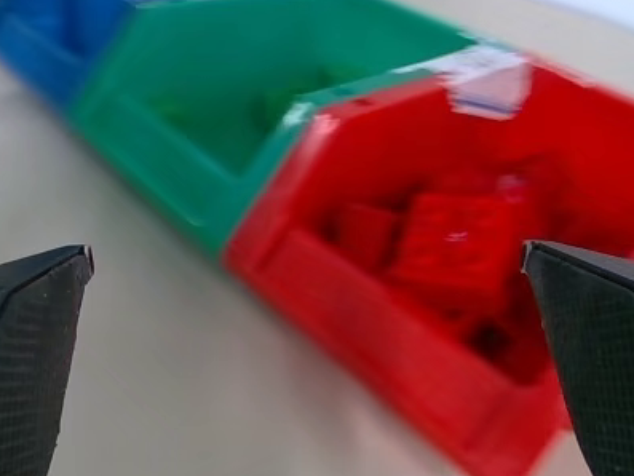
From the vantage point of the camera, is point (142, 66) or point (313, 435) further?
point (142, 66)

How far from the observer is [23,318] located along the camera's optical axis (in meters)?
0.074

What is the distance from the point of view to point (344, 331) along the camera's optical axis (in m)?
0.203

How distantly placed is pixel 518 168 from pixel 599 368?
0.222 m

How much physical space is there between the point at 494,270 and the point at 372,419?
63mm

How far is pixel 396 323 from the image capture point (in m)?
0.196

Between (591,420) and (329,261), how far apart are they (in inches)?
5.10

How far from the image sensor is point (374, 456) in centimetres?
20.1

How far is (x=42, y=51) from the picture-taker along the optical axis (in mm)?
300

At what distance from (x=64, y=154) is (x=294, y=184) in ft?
0.513

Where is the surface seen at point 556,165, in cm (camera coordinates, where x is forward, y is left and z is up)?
(29.4, -10.9, 3.4)

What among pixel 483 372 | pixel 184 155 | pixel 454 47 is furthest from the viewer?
pixel 454 47

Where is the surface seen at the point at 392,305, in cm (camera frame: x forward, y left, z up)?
(19.8, -2.3, -2.1)

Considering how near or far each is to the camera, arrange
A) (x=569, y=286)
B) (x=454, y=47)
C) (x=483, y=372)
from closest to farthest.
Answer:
(x=569, y=286) → (x=483, y=372) → (x=454, y=47)

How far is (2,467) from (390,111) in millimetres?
192

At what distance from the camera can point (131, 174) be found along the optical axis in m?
0.256

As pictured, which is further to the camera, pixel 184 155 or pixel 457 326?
pixel 184 155

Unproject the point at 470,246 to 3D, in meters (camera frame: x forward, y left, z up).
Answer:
(0.200, -0.047, -0.003)

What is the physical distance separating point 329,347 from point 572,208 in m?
0.149

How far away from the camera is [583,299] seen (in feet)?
0.285

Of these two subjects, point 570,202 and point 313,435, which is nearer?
point 313,435

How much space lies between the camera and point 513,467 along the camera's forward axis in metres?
0.171

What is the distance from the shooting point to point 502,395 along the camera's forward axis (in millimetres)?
176
